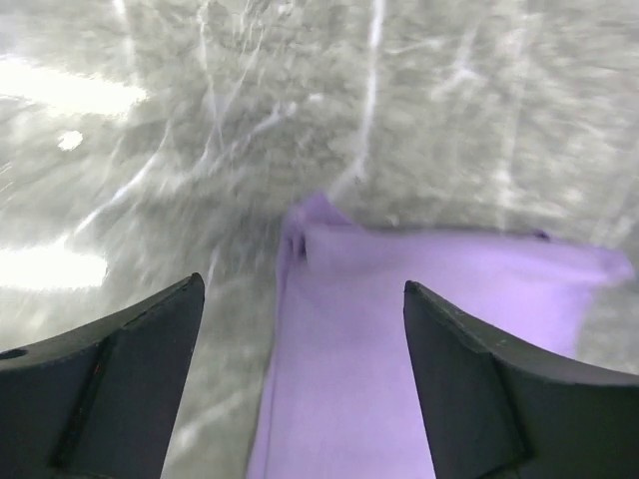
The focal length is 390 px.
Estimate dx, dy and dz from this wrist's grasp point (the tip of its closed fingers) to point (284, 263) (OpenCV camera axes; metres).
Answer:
(-0.014, -0.005, 0.080)

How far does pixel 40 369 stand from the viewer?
64 mm

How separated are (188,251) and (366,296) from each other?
4.54 inches

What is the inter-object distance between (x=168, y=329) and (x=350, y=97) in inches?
6.25

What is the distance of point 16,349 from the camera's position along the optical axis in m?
0.080

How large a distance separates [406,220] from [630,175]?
21.4 centimetres

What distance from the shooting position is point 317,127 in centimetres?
21.4

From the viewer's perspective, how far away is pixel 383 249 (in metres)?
0.246

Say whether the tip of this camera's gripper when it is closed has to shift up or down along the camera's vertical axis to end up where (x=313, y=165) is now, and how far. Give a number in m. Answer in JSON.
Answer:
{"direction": "up", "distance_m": 0.061}

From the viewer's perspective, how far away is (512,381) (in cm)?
6.7

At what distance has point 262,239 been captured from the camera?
22.0 cm

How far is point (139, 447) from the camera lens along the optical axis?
0.320 ft

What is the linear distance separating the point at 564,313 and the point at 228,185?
290 mm

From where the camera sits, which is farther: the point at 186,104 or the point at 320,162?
the point at 320,162

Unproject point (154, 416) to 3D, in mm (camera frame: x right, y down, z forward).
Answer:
(-45, 48, 106)

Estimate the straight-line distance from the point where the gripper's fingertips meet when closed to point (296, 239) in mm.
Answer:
81

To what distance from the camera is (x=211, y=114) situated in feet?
0.633

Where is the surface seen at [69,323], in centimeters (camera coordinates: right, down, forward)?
(-12.6, 4.2, 19.6)

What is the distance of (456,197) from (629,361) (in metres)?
0.305

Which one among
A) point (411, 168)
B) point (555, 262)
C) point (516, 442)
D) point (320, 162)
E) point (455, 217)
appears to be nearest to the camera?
point (516, 442)

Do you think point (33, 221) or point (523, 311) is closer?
point (33, 221)

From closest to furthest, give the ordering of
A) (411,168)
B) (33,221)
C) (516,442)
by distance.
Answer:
(516,442) < (33,221) < (411,168)

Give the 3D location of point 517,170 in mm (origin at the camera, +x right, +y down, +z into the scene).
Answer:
(140, -51, 273)

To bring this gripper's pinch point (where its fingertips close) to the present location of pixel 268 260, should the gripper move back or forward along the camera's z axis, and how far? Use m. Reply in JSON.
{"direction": "forward", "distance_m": 0.076}

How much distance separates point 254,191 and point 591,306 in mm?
323

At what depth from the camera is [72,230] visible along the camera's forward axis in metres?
0.185

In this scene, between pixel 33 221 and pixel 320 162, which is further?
pixel 320 162
